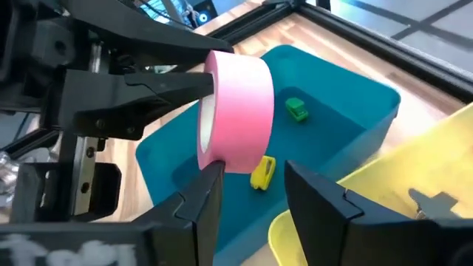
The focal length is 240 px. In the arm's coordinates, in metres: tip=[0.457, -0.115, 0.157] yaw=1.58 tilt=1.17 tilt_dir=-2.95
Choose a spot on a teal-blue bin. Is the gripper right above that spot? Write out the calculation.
Teal-blue bin: at (355, 111)
Where the gripper would land: below the picture
Offset right in the picture ≈ 0.085 m
Offset up in the picture ≈ 0.162 m
Picture right, in the arm's axes = (cos(yaw), sin(yaw)) = (cos(1.58), sin(1.58)) = (-0.009, 1.000)
Picture up, in the arm's axes = (-sin(yaw), cos(yaw)) = (-1.000, -0.009)
Move = offset right × picture right + offset up × picture up = 0.085 × (-0.009, 1.000) + 0.162 × (-1.000, -0.009) = (-0.163, 0.084) m
Target = tip + move = (0.457, -0.115) + (-0.163, 0.084) = (0.294, -0.031) m
Distance to move = √((-0.163)² + 0.084²) = 0.183 m
Lined up (within 0.02 m)? 0.183 ≥ 0.02, so no
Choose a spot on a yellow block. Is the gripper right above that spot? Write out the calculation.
Yellow block: at (263, 172)
Where the gripper would land: below the picture
Offset right in the picture ≈ -0.036 m
Offset up in the picture ≈ 0.103 m
Picture right, in the arm's axes = (cos(yaw), sin(yaw)) = (cos(1.58), sin(1.58)) = (-0.009, 1.000)
Picture up, in the arm's axes = (-sin(yaw), cos(yaw)) = (-1.000, -0.009)
Move = offset right × picture right + offset up × picture up = -0.036 × (-0.009, 1.000) + 0.103 × (-1.000, -0.009) = (-0.103, -0.037) m
Target = tip + move = (0.457, -0.115) + (-0.103, -0.037) = (0.354, -0.152) m
Distance to move = √((-0.103)² + (-0.037)²) = 0.109 m
Lined up (within 0.02 m)? 0.109 ≥ 0.02, so no
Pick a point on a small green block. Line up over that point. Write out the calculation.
Small green block: at (296, 109)
Where the gripper would land: below the picture
Offset right in the picture ≈ 0.019 m
Offset up in the picture ≈ 0.190 m
Picture right, in the arm's axes = (cos(yaw), sin(yaw)) = (cos(1.58), sin(1.58)) = (-0.009, 1.000)
Picture up, in the arm's axes = (-sin(yaw), cos(yaw)) = (-1.000, -0.009)
Move = offset right × picture right + offset up × picture up = 0.019 × (-0.009, 1.000) + 0.190 × (-1.000, -0.009) = (-0.190, 0.017) m
Target = tip + move = (0.457, -0.115) + (-0.190, 0.017) = (0.267, -0.098) m
Distance to move = √((-0.190)² + 0.017²) = 0.191 m
Lined up before moving (within 0.02 m)? 0.191 ≥ 0.02, so no
